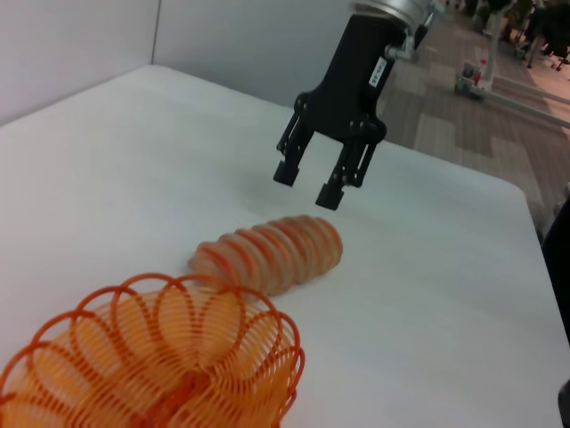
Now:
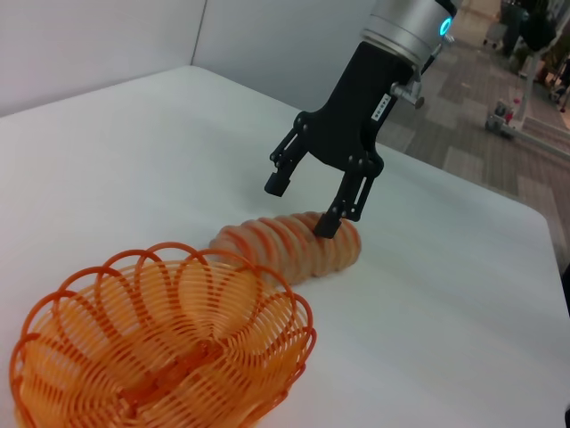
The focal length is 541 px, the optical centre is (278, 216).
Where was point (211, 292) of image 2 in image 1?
[193, 319]
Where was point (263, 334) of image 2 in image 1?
[250, 356]
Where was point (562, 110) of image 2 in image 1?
[529, 66]
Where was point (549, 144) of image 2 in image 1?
[519, 101]
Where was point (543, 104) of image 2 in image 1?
[510, 62]
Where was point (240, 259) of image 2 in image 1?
[219, 280]
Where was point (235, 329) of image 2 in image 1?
[221, 354]
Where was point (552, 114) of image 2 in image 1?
[519, 71]
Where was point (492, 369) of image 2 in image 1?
[483, 360]
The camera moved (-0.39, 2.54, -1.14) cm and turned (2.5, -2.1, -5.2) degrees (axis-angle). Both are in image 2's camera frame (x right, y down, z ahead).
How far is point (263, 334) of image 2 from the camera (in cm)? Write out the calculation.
Same point in image 1: (250, 356)
Lens distortion: small
Without the rotation = (250, 356) rotated by (-2.5, 2.1, 5.2) degrees = (256, 379)
Disparity in y = 379 - 334 = 45 px
Pixels from centre = 379 - 216 = 163 px
Depth = (focal length * move down - pixels from centre * move ahead) / disparity = (541 * 2.54 - 163 * (-1.14)) / 45 = (1374.14 - (-185.82)) / 45 = 1559.96 / 45 = 34.7 cm
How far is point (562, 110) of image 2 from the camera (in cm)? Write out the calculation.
Same point in image 1: (529, 66)
Lens distortion: small
Without the rotation = (529, 66) rotated by (-2.5, 2.1, 5.2) degrees = (562, 113)
Disparity in y = 113 - 110 = 3 px, too small to triangulate
Depth by eye ≈ 464.8 cm
